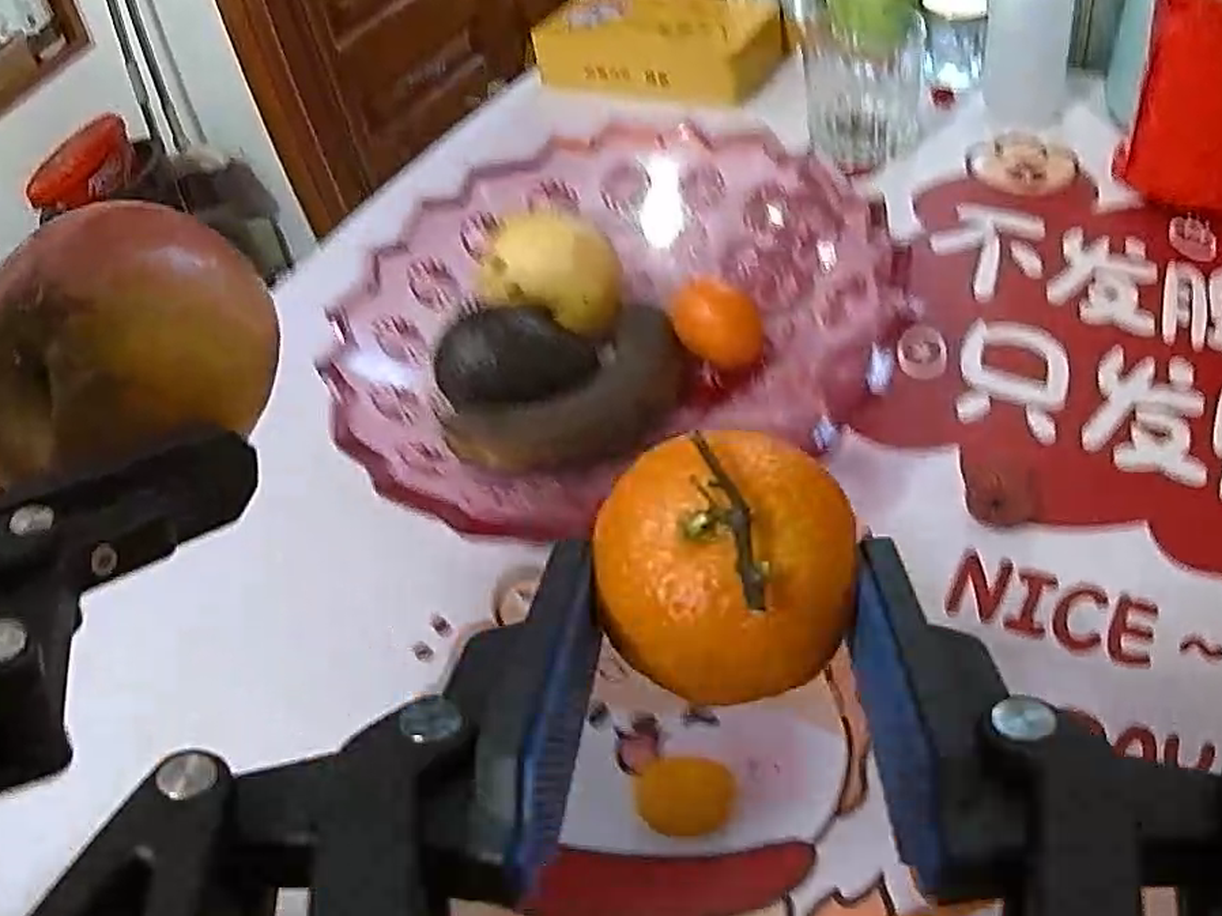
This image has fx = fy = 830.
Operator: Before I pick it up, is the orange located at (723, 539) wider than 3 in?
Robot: no
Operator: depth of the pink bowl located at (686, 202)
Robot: 18.4 in
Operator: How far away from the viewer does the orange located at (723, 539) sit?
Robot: 4.2 in
